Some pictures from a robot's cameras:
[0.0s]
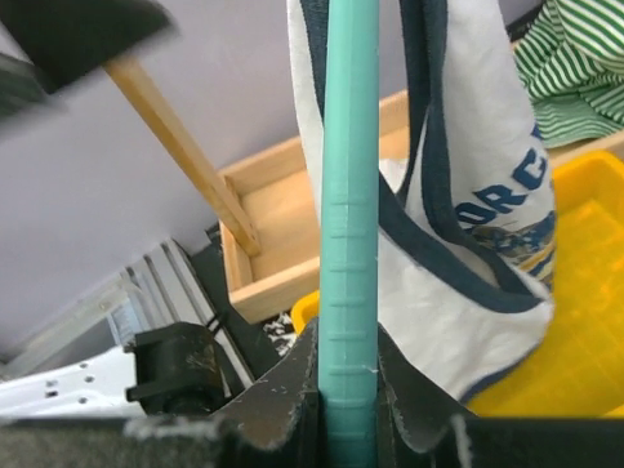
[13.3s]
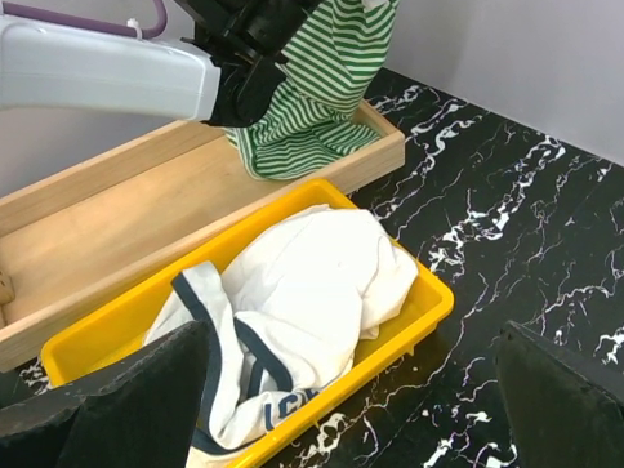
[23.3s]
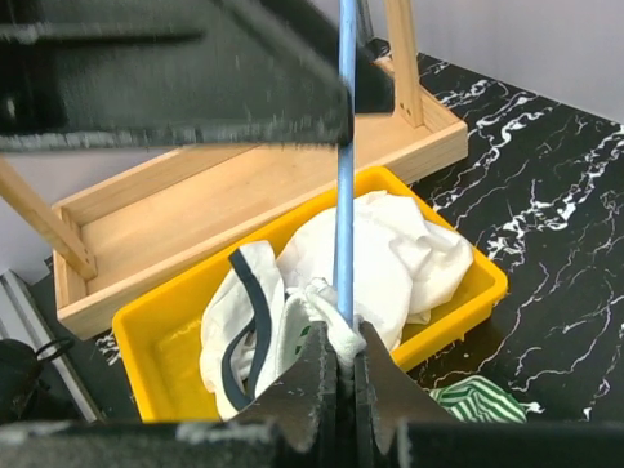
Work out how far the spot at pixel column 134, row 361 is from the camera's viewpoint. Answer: 54.0cm.
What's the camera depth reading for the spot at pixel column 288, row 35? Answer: 11.0cm.
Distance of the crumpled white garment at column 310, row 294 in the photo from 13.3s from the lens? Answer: 52.0cm.
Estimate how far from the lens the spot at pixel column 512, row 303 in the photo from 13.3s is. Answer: 55.7cm.
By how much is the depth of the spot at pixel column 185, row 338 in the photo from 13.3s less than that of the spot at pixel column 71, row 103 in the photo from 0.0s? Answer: 47.2cm.
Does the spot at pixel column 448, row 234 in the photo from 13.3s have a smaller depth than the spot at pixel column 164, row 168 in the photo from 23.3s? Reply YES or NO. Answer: YES.
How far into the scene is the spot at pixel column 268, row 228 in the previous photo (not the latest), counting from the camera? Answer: 58.7cm.
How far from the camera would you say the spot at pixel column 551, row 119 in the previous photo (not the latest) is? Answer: 70.8cm.
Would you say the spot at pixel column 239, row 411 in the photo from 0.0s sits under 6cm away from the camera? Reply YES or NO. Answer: NO.
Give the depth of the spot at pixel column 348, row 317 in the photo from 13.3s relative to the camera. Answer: 50.1cm.
